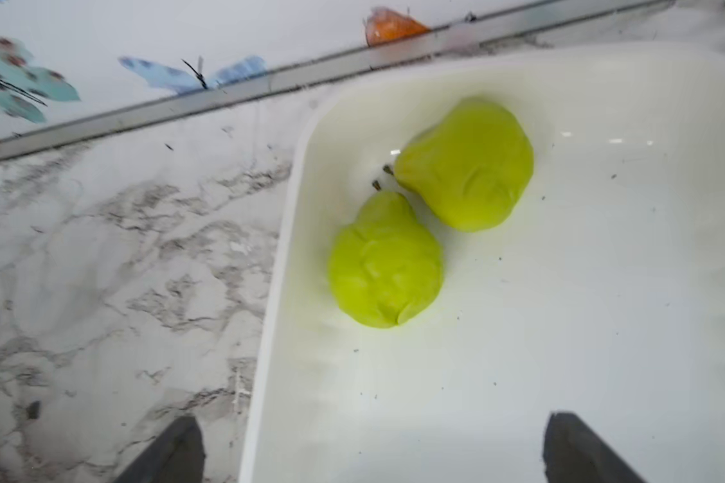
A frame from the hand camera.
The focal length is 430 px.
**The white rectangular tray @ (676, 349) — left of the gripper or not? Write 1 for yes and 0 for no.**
0

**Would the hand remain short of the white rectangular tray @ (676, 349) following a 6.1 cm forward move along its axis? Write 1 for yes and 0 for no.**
1

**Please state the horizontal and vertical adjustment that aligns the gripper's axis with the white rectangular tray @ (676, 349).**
right 16.9 cm and down 8.6 cm

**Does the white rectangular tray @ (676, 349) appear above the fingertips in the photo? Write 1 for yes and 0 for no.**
1

